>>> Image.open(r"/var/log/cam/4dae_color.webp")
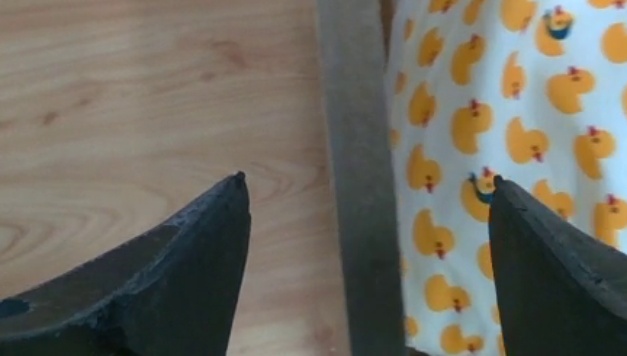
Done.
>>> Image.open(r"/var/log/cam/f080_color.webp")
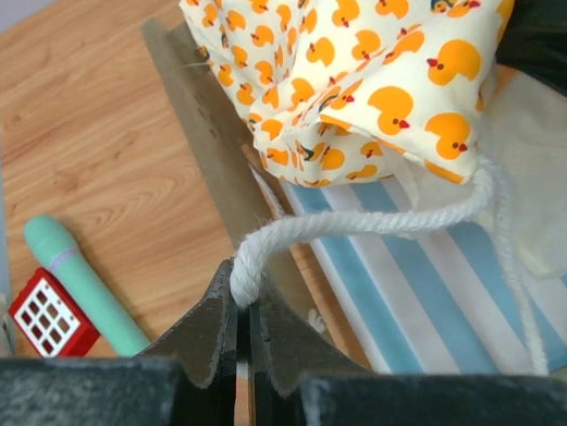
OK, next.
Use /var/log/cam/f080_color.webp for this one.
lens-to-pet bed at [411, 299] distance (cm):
31.0
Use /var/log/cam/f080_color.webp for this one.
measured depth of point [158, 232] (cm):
49.0
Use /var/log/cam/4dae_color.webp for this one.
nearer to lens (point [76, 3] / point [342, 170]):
point [342, 170]
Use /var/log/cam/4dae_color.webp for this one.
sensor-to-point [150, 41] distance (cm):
39.1
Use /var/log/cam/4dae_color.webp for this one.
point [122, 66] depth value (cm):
38.9
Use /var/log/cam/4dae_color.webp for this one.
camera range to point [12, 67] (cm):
39.2
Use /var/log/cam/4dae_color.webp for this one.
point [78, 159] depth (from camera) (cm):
38.4
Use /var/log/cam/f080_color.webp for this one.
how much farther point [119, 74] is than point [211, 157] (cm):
24.2
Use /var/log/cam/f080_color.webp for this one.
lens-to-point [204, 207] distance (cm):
48.0
